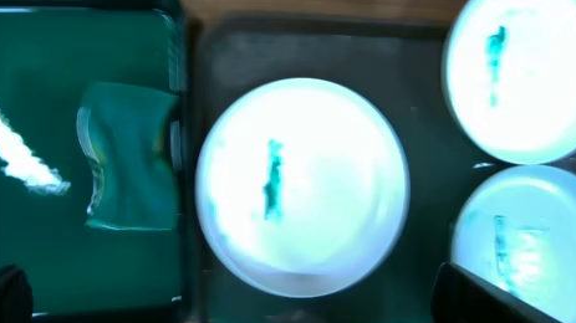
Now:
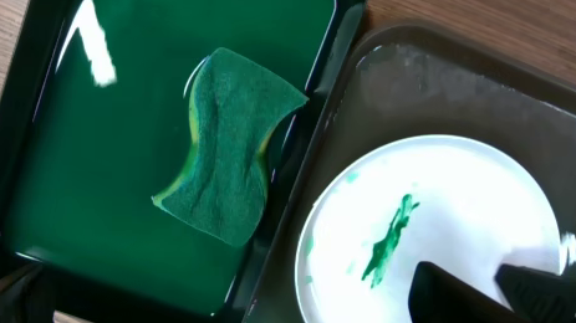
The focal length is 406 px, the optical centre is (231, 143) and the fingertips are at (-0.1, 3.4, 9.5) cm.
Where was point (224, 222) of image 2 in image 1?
[150, 215]
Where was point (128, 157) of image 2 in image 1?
[56, 197]
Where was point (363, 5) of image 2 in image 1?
[184, 17]
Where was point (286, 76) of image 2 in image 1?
[152, 84]
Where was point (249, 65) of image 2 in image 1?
[120, 87]
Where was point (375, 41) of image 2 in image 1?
[210, 39]
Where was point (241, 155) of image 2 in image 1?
[141, 157]
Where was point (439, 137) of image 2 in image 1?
[267, 86]
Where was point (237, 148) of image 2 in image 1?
[135, 153]
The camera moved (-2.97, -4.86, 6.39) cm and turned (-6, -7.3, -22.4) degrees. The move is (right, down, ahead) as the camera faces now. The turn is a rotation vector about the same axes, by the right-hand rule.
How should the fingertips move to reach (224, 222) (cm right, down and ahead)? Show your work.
In image 1: (150, 215)
Lens distortion: small
Corrected for the turn = (150, 215) rotated by (6, 7.3, 22.4) degrees = (190, 147)
Disparity in y = 147 - 222 = -75 px
Pixels from centre = 147 - 143 = 4 px
Depth = (focal length · move down - pixels from centre · move ahead) / disparity = (406 · (-4.86) - 4 · 6.39) / (-75) = (-1973.16 - 25.56) / (-75) = -1998.72 / (-75) = 26.6 cm
Right of the camera = (x - centre x) · depth / focal length = (224 - 231) · 26.6 / 406 = -0.5 cm
Down from the camera = (y - centre y) · depth / focal length = (222 - 143) · 26.6 / 406 = 5.2 cm
Offset = (right, down, depth) - fingertips = (-0.5, 5.2, 26.6) - (-0.1, 3.4, 9.5) = (-0.4, 1.8, 17.1) cm
Is that point where the fingertips would close? no
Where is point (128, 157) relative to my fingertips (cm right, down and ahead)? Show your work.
In image 1: (56, 197)
Lens distortion: small
Corrected for the turn = (56, 197) rotated by (6, 7.3, 22.4) degrees = (114, 96)
Disparity in y = 96 - 157 = -61 px
Pixels from centre = 96 - 143 = -47 px
Depth = (focal length · move down - pixels from centre · move ahead) / disparity = (406 · (-4.86) - (-47) · 6.39) / (-61) = (-1973.16 - (-300.33)) / (-61) = -1672.83 / (-61) = 27.4 cm
Right of the camera = (x - centre x) · depth / focal length = (128 - 231) · 27.4 / 406 = -7.0 cm
Down from the camera = (y - centre y) · depth / focal length = (157 - 143) · 27.4 / 406 = 0.9 cm
Offset = (right, down, depth) - fingertips = (-7.0, 0.9, 27.4) - (-0.1, 3.4, 9.5) = (-6.9, -2.5, 17.9) cm
Is that point where the fingertips would close? no
